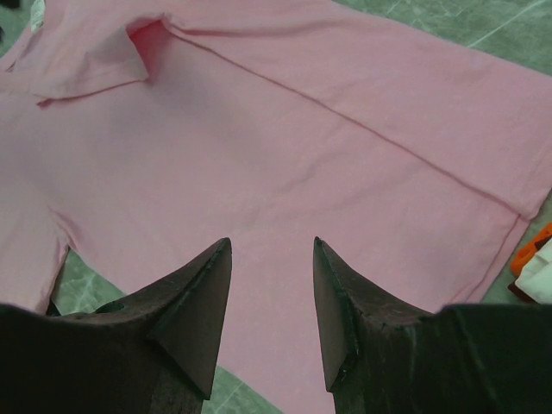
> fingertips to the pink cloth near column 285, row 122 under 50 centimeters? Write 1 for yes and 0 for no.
1
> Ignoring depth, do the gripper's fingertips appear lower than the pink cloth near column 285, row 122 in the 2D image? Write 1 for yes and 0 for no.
1
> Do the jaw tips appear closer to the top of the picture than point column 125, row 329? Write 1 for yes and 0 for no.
1
